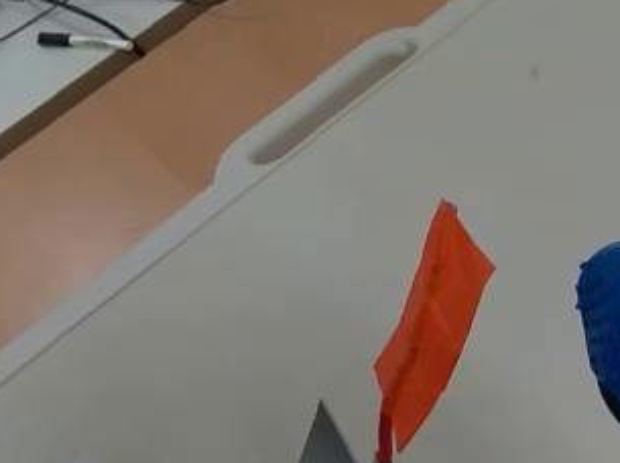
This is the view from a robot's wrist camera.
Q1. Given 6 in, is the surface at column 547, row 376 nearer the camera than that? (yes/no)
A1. No.

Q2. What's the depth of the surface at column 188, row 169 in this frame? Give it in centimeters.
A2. 72.5 cm.

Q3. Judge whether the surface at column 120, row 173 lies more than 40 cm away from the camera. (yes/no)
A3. Yes.

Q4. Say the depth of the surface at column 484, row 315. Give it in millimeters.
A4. 310 mm.

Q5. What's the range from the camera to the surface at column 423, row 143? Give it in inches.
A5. 14.5 in.

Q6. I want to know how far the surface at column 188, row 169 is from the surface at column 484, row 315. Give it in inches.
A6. 18.1 in.

